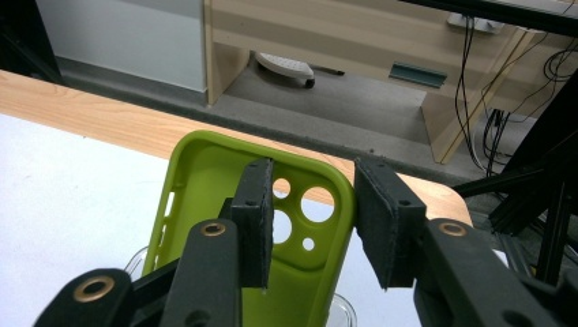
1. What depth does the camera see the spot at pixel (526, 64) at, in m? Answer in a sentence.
In this image, the depth of the spot at pixel (526, 64) is roughly 1.071 meters.
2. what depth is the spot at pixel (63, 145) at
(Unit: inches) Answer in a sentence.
From the viewpoint of this photo, the spot at pixel (63, 145) is 10.8 inches away.
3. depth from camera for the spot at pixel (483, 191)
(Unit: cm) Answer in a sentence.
The distance from the camera to the spot at pixel (483, 191) is 103.6 centimeters.
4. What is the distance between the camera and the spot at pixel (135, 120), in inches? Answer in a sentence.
The spot at pixel (135, 120) lies at roughly 13.9 inches from the camera.
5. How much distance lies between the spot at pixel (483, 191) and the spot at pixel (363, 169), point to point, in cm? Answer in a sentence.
Measured in 3D, the distance from the spot at pixel (483, 191) to the spot at pixel (363, 169) is 115.7 centimeters.
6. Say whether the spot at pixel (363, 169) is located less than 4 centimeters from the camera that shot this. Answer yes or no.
No
